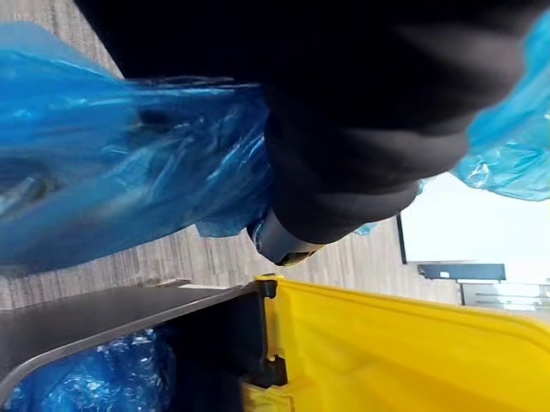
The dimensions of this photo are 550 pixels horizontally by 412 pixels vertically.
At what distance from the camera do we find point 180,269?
0.724m

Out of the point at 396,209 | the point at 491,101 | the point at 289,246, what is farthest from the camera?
the point at 289,246

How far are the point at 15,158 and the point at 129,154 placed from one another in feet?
0.148

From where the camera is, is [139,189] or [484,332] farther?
[484,332]

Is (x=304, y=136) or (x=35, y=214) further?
(x=35, y=214)

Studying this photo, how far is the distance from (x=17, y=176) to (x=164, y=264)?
0.644 meters

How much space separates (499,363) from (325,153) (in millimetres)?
204

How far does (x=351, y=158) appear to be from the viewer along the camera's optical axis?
6.1 centimetres

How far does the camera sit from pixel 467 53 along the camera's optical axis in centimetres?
4.3

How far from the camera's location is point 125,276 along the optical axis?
2.001 feet

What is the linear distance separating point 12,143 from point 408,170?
138 mm

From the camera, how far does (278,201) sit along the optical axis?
91mm

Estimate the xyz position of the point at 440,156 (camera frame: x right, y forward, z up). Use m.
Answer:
(0.037, 0.061, 0.014)

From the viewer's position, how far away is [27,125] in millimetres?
98

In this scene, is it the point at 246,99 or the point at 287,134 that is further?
the point at 246,99

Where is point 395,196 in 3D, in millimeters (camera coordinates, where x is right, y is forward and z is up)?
(32, 73, 5)

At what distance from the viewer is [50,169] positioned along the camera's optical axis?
111mm

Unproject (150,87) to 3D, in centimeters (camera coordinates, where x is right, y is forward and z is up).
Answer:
(-4.8, 9.5, 4.6)

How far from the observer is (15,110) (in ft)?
0.320

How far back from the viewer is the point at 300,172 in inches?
2.91

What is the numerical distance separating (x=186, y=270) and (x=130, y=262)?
0.150 m

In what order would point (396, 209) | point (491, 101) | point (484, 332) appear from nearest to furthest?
point (491, 101) < point (396, 209) < point (484, 332)

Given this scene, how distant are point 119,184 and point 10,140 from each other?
44 millimetres
